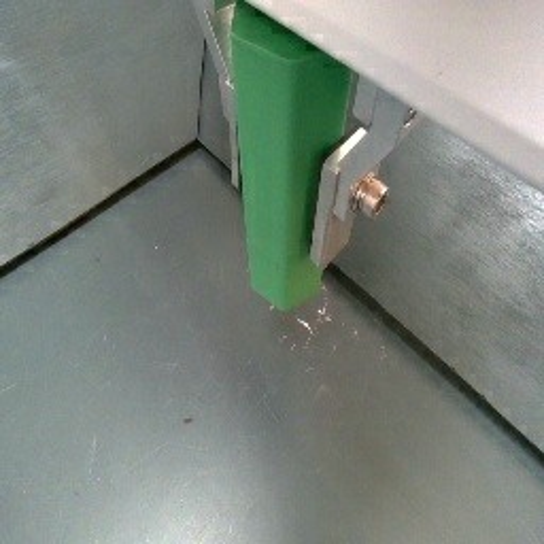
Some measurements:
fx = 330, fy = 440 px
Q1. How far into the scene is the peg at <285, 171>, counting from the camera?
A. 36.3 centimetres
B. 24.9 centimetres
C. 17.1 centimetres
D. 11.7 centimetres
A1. D.

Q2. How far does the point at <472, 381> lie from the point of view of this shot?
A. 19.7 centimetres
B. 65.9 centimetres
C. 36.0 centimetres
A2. A.

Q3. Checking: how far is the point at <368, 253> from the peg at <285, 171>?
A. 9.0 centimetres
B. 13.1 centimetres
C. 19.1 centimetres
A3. B.

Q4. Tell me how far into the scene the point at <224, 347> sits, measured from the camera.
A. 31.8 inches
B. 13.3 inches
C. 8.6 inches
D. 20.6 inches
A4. C.

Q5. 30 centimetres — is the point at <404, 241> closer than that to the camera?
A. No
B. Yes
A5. B.

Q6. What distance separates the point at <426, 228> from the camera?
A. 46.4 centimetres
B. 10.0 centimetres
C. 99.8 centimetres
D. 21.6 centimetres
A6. D.

